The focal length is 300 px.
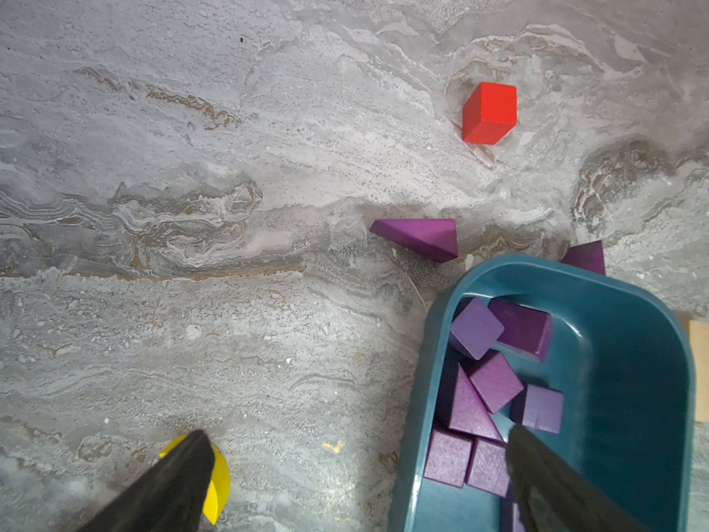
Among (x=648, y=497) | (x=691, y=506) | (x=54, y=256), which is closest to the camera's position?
(x=648, y=497)

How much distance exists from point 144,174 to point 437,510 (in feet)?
1.025

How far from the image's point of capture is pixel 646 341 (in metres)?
0.191

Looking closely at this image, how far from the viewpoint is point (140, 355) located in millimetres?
207

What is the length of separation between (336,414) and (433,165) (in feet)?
0.643

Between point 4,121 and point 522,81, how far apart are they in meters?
0.401

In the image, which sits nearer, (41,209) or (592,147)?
(41,209)

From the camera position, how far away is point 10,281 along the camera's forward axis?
8.06 inches

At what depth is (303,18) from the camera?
248 millimetres

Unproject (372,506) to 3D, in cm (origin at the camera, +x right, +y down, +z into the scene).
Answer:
(1.3, 16.0, 20.9)

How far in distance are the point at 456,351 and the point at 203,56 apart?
0.939 ft

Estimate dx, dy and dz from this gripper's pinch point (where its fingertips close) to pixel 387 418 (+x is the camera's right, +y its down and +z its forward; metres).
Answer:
(0.023, 0.053, 0.123)

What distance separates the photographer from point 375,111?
245 mm

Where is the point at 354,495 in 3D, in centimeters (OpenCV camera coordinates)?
(0.0, 15.3, 20.9)

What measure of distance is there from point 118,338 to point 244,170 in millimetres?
141

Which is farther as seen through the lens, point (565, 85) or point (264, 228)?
point (565, 85)

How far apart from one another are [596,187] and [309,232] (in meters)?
0.250

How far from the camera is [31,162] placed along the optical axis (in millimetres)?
215

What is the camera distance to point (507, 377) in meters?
0.198

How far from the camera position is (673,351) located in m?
0.179

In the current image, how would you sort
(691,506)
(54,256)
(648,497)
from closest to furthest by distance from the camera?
(648,497) → (54,256) → (691,506)

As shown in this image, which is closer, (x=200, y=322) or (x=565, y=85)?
(x=200, y=322)

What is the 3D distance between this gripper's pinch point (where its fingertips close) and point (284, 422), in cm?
13.7

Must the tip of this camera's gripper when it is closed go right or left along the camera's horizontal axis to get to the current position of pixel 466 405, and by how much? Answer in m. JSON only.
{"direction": "right", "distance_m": 0.072}

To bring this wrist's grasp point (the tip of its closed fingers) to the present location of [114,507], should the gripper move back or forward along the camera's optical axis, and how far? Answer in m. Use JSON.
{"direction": "back", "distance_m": 0.029}

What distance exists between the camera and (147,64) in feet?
0.758

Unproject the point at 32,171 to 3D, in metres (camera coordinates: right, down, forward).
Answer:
(-0.227, -0.062, 0.214)
